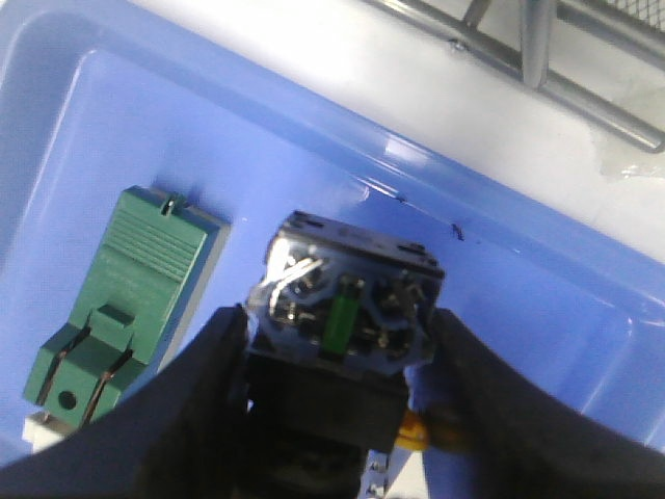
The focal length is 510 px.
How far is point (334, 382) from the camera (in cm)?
9.9
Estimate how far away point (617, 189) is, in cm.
22.6
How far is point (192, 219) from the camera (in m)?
0.228
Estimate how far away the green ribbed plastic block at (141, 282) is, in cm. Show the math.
Real span ≈ 11.1 cm
Opposite edges: (67, 424), (185, 201)
Span in pixels = sqrt((185 - 67)^2 + (424 - 201)^2) = 252 px
Depth = focal length * real span / span in pixels = 510 * 11.1 / 252 = 22.5 cm
